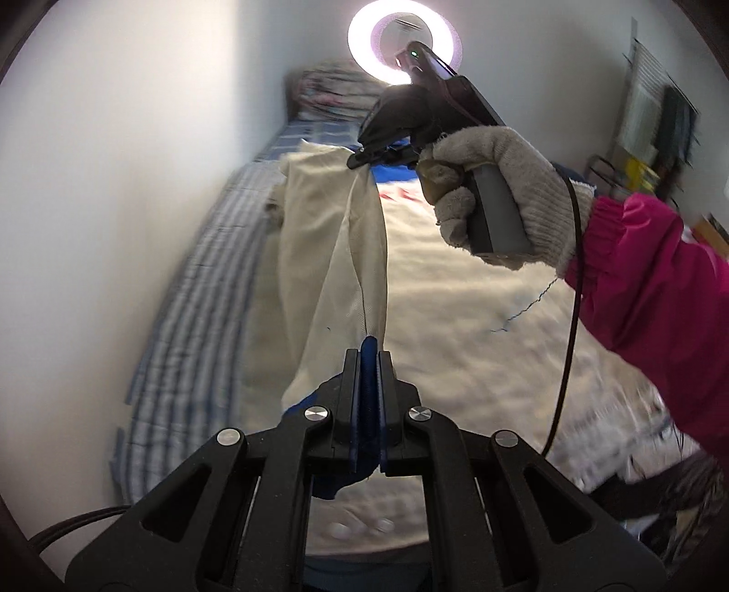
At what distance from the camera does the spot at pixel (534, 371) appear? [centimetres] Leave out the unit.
25.6
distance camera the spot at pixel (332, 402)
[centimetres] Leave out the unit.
8.6
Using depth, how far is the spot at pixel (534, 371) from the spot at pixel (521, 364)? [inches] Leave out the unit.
0.8
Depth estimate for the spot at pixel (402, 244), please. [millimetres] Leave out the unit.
398
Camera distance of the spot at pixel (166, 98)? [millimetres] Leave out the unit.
261
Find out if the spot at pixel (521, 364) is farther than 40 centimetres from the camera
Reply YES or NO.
NO
